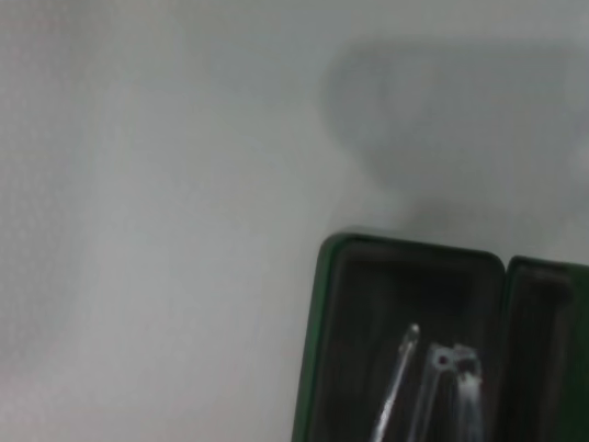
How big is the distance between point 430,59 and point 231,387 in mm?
139

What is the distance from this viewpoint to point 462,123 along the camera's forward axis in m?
0.250

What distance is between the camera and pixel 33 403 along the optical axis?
0.727 feet

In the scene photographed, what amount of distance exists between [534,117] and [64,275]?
0.182 meters

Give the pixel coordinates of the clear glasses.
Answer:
[422,401]

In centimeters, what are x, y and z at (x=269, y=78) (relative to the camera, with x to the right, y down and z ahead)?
(-0.9, -5.0, 23.4)

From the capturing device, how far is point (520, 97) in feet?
0.836

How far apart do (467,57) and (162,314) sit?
0.145 metres

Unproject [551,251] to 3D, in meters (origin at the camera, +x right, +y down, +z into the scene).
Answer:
(0.100, 0.012, 0.262)

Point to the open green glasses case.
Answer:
[307, 381]

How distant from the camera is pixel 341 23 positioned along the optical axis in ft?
0.780

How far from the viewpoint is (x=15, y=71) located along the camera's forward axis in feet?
0.719

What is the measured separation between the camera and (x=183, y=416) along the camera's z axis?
0.761ft

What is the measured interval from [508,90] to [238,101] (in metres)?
0.103

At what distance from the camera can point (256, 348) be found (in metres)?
0.237

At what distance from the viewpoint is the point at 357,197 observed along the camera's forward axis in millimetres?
243
